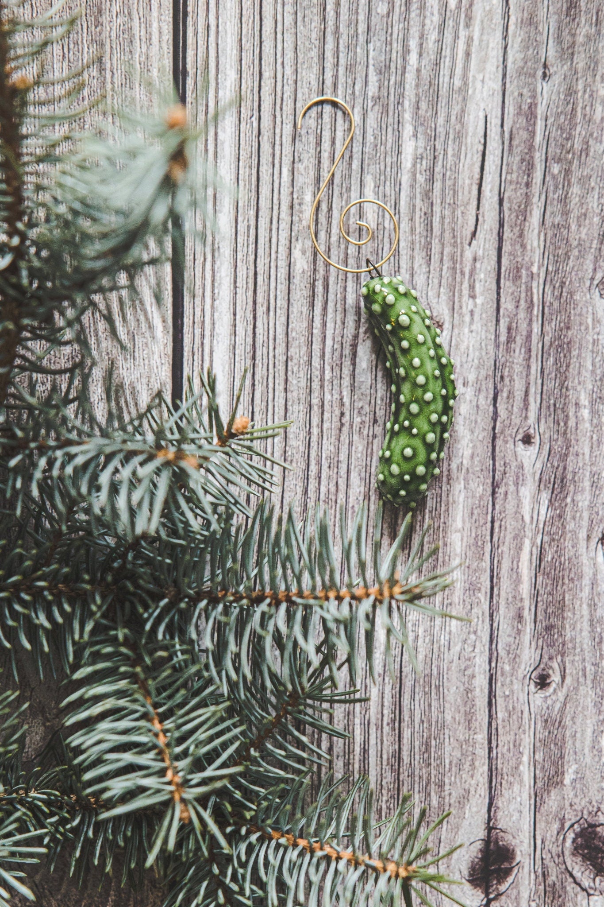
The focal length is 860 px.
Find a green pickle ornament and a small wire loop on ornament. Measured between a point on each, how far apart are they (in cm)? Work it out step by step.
Green pickle ornament: pixel (403, 361), depth ≈ 30.6 cm
Small wire loop on ornament: pixel (348, 206), depth ≈ 31.6 cm
Offset across the image ≈ 6.1 cm
Depth offset = 31.6 − 30.6 = 1.0 cm
Straight-line distance = √(offset across the image² + depth offset²) = √(6.1² + 1.0²) = 6.2 cm
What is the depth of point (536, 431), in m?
0.325
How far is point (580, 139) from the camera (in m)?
0.325
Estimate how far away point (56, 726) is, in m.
0.291
